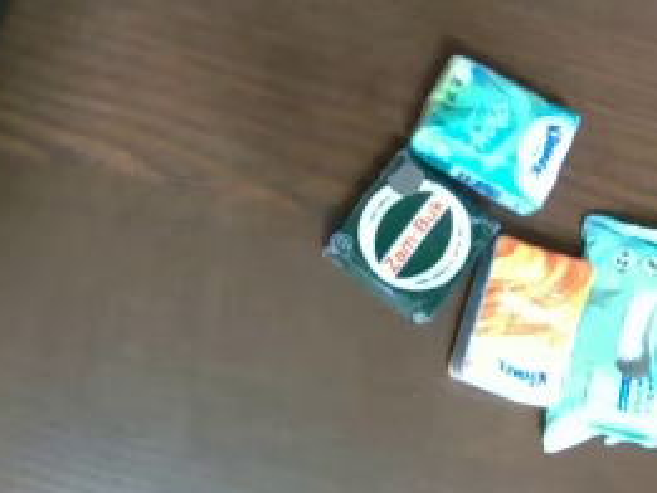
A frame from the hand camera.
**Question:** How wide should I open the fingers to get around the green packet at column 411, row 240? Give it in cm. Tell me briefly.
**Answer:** The green packet at column 411, row 240 measures 6.3 cm across.

